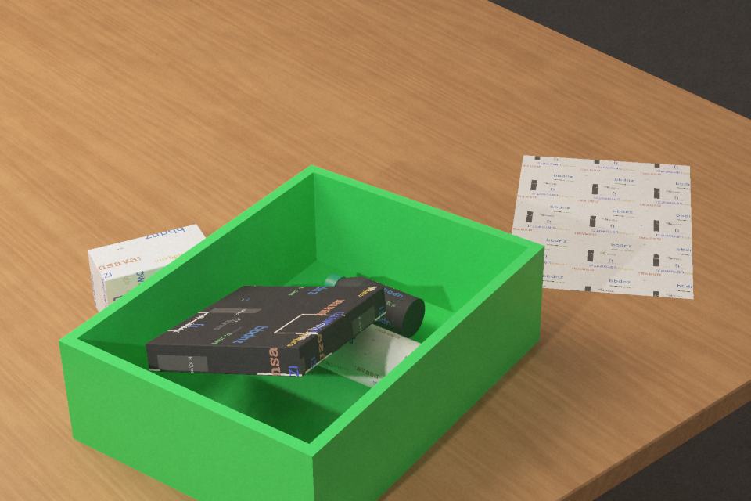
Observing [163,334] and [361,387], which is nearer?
[163,334]

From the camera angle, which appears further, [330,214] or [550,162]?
[550,162]

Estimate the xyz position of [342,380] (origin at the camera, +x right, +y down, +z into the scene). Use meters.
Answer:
(-0.034, 0.134, 1.638)

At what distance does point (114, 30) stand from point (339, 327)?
1005 millimetres

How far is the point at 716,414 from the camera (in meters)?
1.615

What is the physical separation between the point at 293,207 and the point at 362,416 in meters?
0.399

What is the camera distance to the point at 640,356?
65.78 inches

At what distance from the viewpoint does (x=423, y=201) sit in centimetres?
193.9

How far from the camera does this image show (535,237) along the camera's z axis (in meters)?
1.867

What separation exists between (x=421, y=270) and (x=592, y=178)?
34.7 cm

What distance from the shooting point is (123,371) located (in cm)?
146.5

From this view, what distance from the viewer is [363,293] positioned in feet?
5.213

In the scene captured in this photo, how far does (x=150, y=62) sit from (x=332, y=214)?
23.93 inches

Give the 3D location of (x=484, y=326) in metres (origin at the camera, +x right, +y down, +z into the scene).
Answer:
(0.108, 0.075, 1.570)

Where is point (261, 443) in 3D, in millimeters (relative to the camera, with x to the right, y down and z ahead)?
(-100, 169, 1392)

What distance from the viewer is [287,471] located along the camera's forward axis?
1389 millimetres

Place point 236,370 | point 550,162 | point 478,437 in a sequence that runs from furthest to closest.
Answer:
point 550,162, point 478,437, point 236,370

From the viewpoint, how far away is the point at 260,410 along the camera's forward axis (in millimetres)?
1598

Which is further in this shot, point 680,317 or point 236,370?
point 680,317

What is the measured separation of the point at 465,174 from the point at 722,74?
2.069 m

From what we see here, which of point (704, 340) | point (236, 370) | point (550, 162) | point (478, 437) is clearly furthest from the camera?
point (550, 162)

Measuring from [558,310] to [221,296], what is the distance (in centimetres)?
37.0

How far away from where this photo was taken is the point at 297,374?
1438 millimetres
